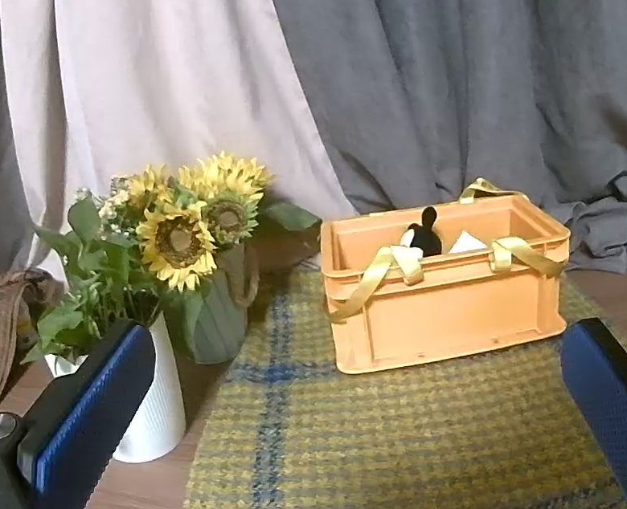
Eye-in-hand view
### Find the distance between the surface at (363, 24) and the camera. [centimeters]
60.1

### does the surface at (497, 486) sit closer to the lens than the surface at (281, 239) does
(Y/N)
Y.

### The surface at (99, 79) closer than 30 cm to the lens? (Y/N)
N.

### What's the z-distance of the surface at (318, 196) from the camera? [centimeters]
76.6

